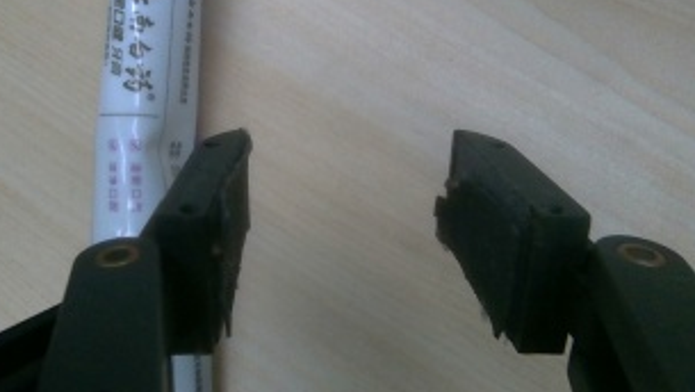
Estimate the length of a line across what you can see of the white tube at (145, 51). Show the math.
Physical size ≈ 2.5 cm
Endpoints: (107, 49), (197, 55)
Size in the image = √((197 − 107)² + (55 − 49)²) = 90 px
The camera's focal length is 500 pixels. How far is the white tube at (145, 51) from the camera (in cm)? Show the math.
Depth = focal length × physical size ÷ size in the image = 500 × 2.5 ÷ 90 = 13.9 cm
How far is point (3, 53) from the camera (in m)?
0.180
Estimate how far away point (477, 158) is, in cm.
8.7
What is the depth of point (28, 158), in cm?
17.4
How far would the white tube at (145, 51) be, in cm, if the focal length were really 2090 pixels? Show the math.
Depth = focal length × physical size ÷ size in the image = 2090 × 2.5 ÷ 90 = 58.1 cm
